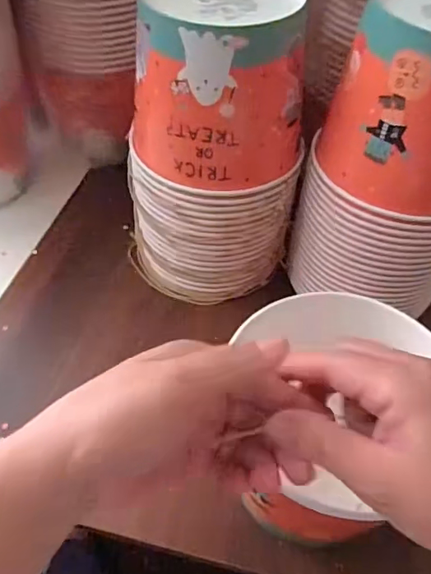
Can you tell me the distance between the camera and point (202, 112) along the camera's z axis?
1.313ft

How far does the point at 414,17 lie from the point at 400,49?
0.038 m

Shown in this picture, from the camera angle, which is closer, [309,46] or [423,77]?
[423,77]

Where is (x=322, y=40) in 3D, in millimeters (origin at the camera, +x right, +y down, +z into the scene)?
(104, -238, 495)

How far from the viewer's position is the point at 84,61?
55.4 centimetres

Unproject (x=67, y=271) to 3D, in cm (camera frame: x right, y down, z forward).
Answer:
(-16.1, -1.7, 55.3)

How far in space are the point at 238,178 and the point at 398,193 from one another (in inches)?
5.22

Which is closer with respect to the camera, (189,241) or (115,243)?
(189,241)

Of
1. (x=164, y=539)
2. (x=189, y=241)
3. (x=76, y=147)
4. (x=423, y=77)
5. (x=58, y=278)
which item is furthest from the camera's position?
(x=76, y=147)

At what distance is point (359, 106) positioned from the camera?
1.287ft

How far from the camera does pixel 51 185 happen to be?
0.674 m

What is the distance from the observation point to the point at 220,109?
1.301ft

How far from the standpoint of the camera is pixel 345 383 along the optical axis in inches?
8.93

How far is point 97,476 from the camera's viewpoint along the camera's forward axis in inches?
8.39

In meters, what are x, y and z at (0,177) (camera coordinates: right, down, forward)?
(-0.247, -0.125, 0.591)

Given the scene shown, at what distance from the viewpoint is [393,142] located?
1.255ft

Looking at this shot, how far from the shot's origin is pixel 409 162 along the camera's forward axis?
1.259 feet

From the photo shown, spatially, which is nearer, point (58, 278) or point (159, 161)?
point (159, 161)

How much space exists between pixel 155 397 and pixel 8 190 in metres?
0.496

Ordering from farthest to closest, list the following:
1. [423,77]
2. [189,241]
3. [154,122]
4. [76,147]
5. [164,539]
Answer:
[76,147]
[189,241]
[154,122]
[164,539]
[423,77]

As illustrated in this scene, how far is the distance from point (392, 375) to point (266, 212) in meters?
0.276

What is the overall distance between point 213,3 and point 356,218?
21.2cm

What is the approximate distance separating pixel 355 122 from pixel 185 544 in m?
0.358
